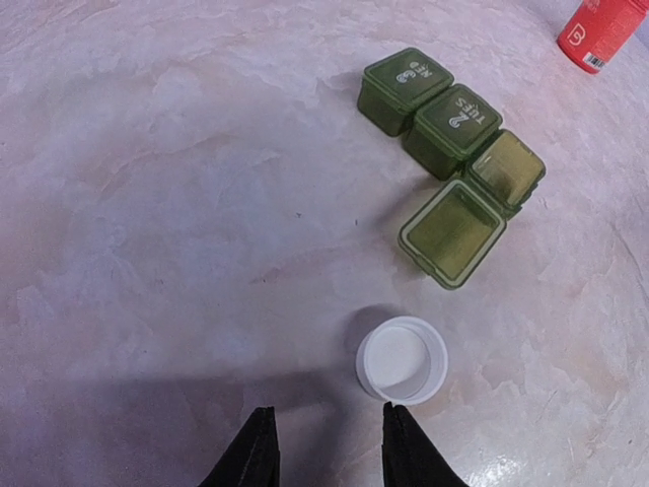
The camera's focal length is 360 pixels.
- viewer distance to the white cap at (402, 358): 4.6 inches.
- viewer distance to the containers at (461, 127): 5.3 inches.
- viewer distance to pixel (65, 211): 4.7 inches.
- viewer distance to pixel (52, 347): 3.9 inches.
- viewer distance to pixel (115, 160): 5.2 inches.
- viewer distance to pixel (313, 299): 4.9 inches.
